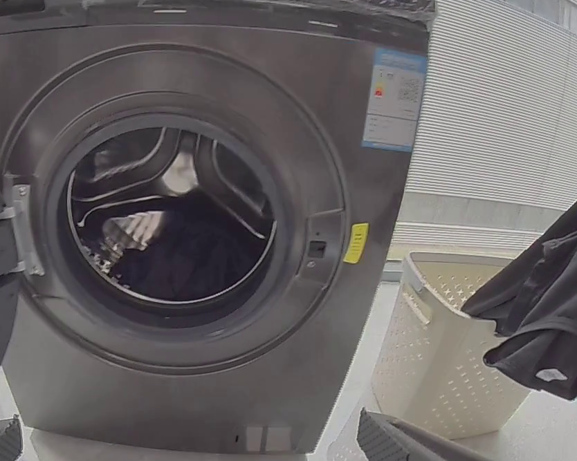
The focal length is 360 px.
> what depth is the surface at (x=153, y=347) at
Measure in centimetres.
48.8cm
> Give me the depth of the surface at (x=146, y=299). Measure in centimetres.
53.3cm
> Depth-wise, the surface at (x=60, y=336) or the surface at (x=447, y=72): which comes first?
The surface at (x=60, y=336)
